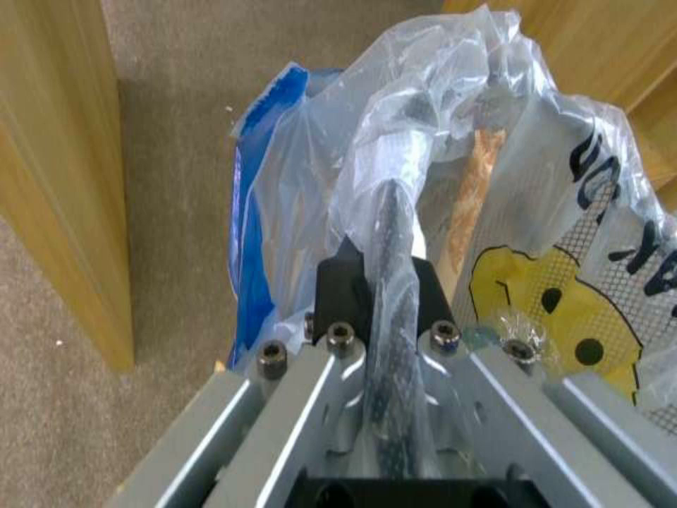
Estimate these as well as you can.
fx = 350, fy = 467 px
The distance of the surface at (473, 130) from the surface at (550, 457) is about 0.121 m.
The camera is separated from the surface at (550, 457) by 0.062 m.
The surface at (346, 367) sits 0.090 m from the camera.
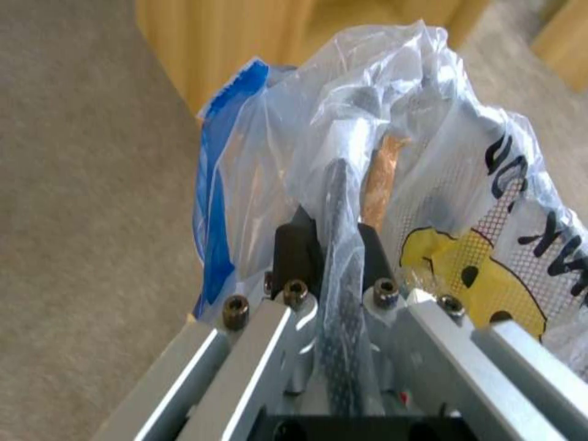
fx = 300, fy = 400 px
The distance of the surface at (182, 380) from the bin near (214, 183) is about 0.097 m.
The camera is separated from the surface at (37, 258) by 0.405 m.
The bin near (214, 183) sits 0.155 m from the camera.
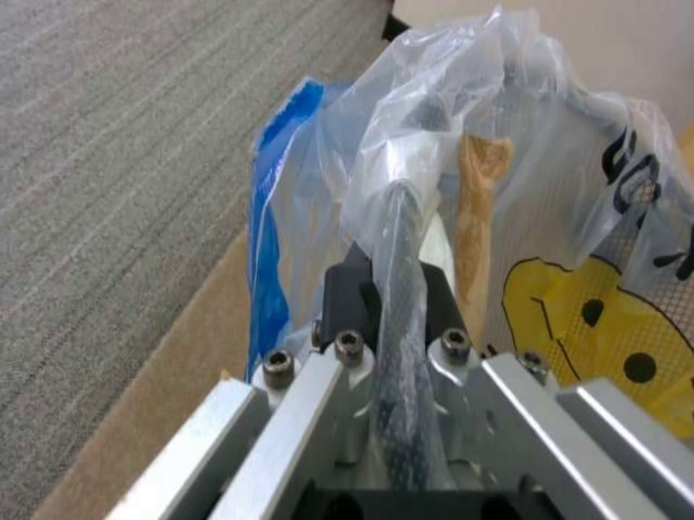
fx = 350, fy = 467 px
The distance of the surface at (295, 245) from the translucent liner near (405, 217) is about 0.065 m.
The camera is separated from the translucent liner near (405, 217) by 0.110 m.
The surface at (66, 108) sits 0.608 m from the camera.
